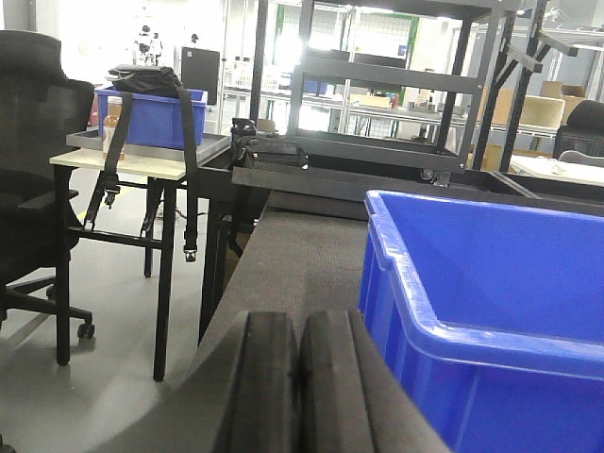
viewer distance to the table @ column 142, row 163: 150 cm.
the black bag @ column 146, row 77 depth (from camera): 144 cm.
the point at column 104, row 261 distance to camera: 256 cm.
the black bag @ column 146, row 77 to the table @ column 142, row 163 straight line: 26 cm.
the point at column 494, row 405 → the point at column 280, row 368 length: 27 cm.
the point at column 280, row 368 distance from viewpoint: 9 cm.
